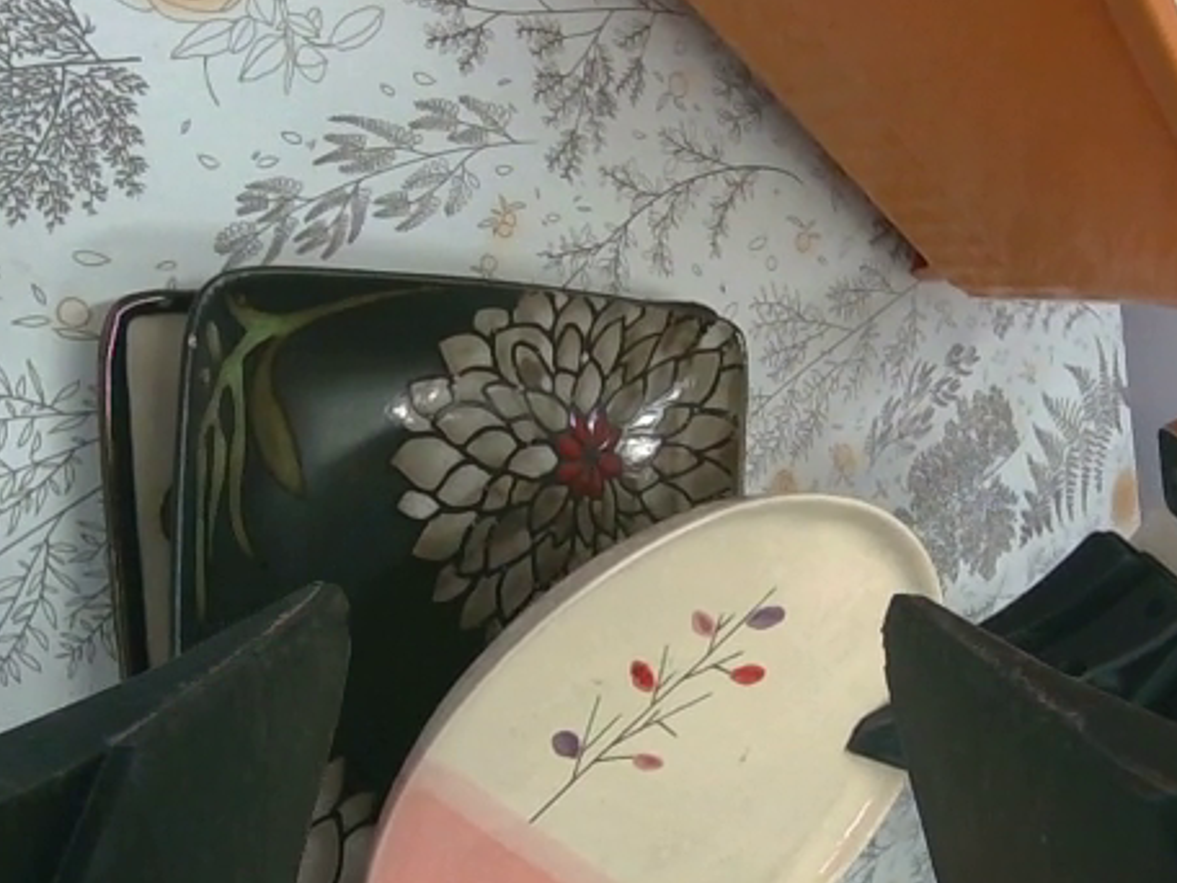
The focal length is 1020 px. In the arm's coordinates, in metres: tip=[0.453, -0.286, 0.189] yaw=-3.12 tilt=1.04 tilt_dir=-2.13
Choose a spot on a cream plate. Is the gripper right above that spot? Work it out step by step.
Cream plate: pixel (633, 796)
Where the gripper would land: (238, 531)
Gap right in the picture ≈ 0.104 m
Gap up in the picture ≈ -0.083 m
Picture right, in the arm's axes = (cos(yaw), sin(yaw)) = (cos(-3.12), sin(-3.12)) = (-1.000, -0.022)
Picture up, in the arm's axes = (-sin(yaw), cos(yaw)) = (0.022, -1.000)
Move = gap right × picture right + gap up × picture up = 0.104 × (-1.000, -0.022) + (-0.083) × (0.022, -1.000) = (-0.106, 0.081) m
New position = tip + move = (0.453, -0.286) + (-0.106, 0.081) = (0.347, -0.205) m
Distance to move = √((-0.106)² + 0.081²) = 0.133 m
Lined up (within 0.02 m)? 0.133 ≥ 0.02, so no
